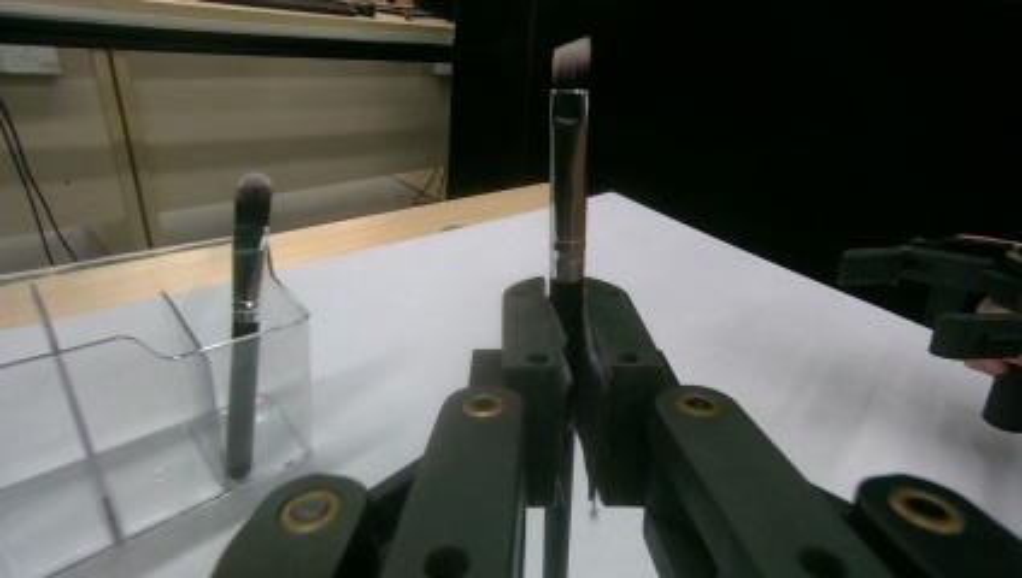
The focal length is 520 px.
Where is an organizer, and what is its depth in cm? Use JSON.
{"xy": [119, 348], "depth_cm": 17.4}
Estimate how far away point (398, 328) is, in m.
0.369
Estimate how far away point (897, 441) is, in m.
0.354
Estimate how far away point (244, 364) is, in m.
0.211
